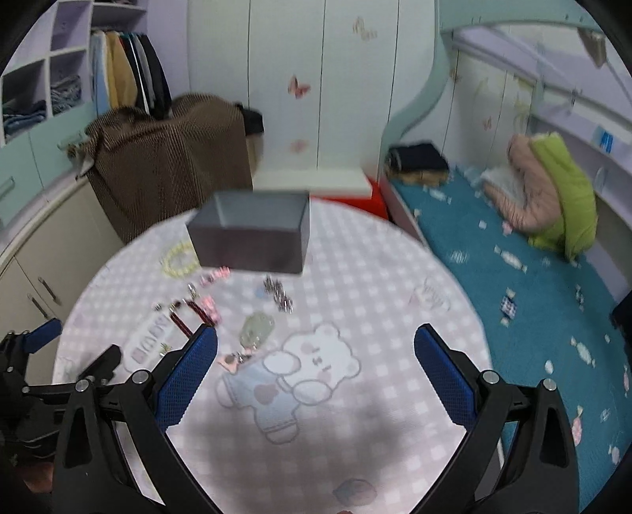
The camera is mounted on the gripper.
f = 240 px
What depth would a depth sensor at the camera report for the spot at pixel [449, 100]?
1.065 m

what is distance of the spot at pixel [345, 183] to the camera
1.226 m

Find the distance between the spot at pixel [345, 183] and the spot at pixel [449, 100].
0.855 m

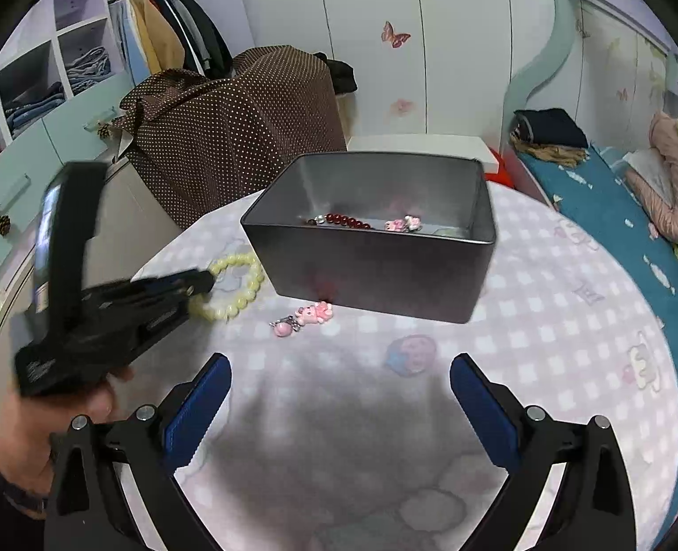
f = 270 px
What depth would a depth sensor at the camera report for the spot at pixel [389, 196]?
0.212 m

what is distance of the spot at pixel [290, 169] to the camera
0.199 m

Find the distance between the spot at pixel [290, 169] and the spot at pixel [389, 196].
0.081 m

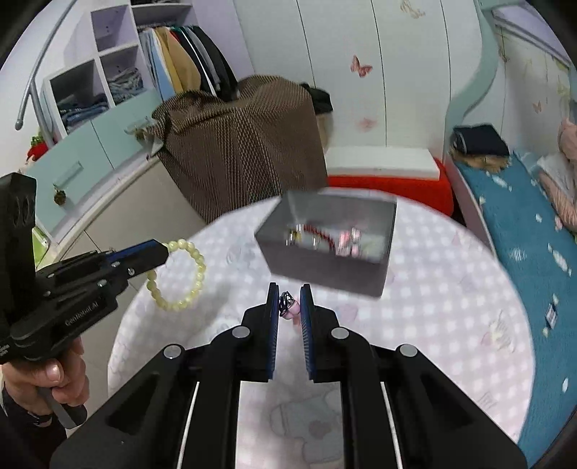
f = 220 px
What depth would a depth sensor at the camera report for the spot at pixel [155, 212]?
0.780 m

what is distance of the spot at pixel [273, 276] to the camera
0.280 m

Find the distance between the spot at pixel [386, 312] and the spot at pixel [273, 276].
0.144 m

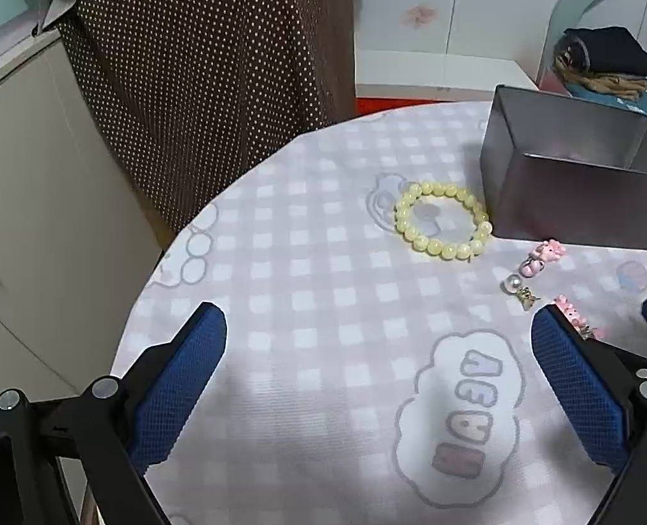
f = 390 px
What depth would a depth sensor at the camera report for the spot at pixel [489, 320]?
0.202 m

what is distance of the spot at pixel [131, 15] to the camera
0.520 m

Find the distance between the spot at pixel [329, 515] and the spot at pixel [489, 320].
0.133 m

